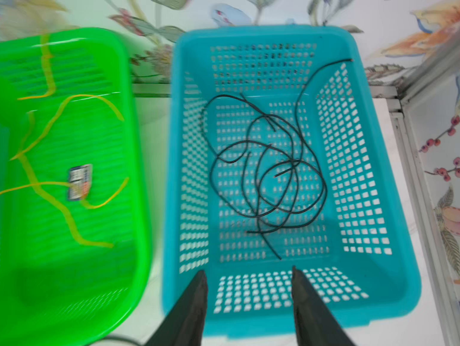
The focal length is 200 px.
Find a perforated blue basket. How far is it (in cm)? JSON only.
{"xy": [353, 254], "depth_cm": 27.8}
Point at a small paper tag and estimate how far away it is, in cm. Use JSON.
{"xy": [79, 173], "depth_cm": 32.2}
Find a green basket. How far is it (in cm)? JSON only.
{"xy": [54, 291], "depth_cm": 27.8}
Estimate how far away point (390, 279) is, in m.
0.22
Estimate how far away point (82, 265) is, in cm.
28.8
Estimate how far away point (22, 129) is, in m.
0.34
